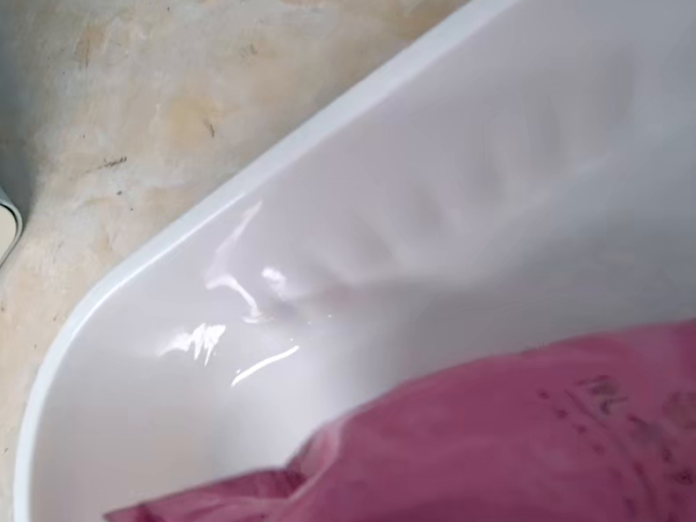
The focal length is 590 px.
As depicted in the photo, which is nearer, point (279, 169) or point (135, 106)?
point (279, 169)

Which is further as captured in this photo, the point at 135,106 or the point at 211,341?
the point at 135,106

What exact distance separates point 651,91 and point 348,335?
0.09 m

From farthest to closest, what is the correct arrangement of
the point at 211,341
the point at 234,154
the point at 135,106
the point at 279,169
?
the point at 135,106 > the point at 234,154 > the point at 211,341 > the point at 279,169

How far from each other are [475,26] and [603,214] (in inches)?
2.45

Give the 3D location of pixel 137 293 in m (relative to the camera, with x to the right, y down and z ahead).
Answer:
(-0.049, 0.007, 0.130)

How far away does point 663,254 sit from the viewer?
0.512ft

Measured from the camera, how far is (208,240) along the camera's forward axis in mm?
130

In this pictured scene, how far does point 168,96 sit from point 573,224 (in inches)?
5.68

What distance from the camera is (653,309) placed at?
0.505ft

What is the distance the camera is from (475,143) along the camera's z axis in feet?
0.47

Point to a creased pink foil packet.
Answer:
[574, 490]

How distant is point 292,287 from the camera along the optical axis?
0.16 metres

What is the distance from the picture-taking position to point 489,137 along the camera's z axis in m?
0.14

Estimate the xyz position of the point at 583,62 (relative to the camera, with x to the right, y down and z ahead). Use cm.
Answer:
(4.4, -3.5, 13.8)

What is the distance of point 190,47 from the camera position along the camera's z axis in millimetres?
226

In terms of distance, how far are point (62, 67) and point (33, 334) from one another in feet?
0.37

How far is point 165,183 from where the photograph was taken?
0.698ft
